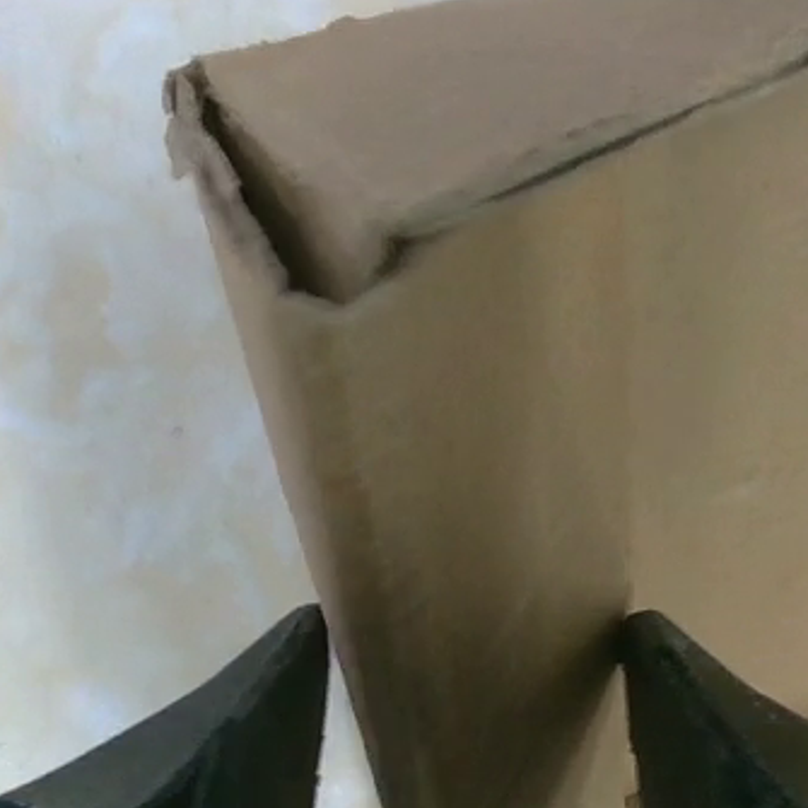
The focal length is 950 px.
The cardboard @ (768, 295): how far in front of the fingers, along the direction the hand points?
5.4 cm.
is it lined up with the cardboard @ (768, 295) within 2.4 cm or not
Nope.
